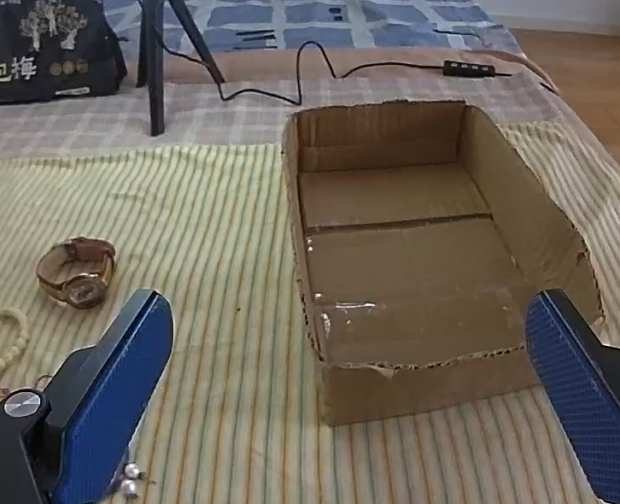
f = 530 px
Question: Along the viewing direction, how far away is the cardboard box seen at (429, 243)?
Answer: About 39 cm.

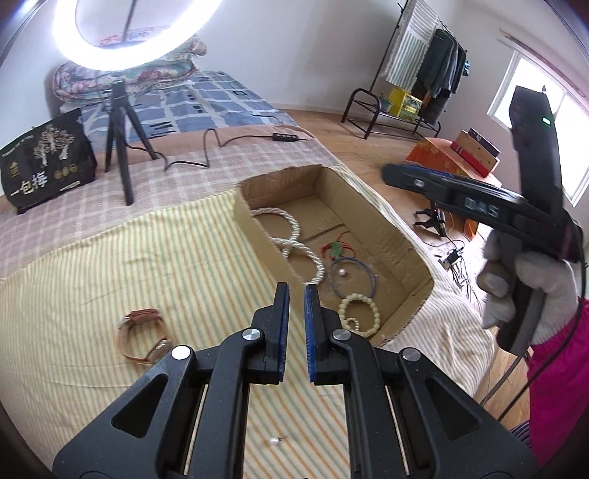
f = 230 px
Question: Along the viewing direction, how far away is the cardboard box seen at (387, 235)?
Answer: About 32 cm.

